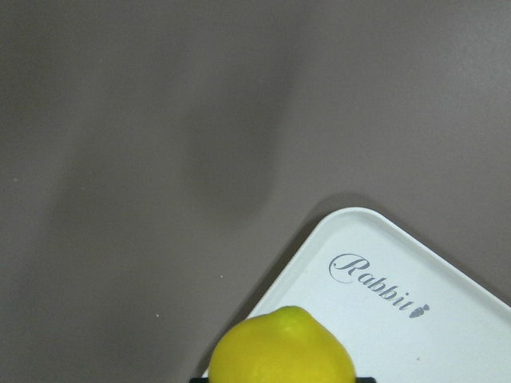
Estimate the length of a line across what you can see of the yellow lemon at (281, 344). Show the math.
Real size: about 5.0 cm
Opposite edges: (216, 344), (341, 344)
Apparent size = 341 - 216 = 125 px
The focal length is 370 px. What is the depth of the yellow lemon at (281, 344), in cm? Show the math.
Depth = focal length * real size / apparent size = 370 * 5.0 / 125 = 14.8 cm
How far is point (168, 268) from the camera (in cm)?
30.1
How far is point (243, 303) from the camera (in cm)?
30.3
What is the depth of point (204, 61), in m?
0.279
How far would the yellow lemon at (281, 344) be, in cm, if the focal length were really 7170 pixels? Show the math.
Depth = focal length * real size / apparent size = 7170 * 5.0 / 125 = 286.8 cm
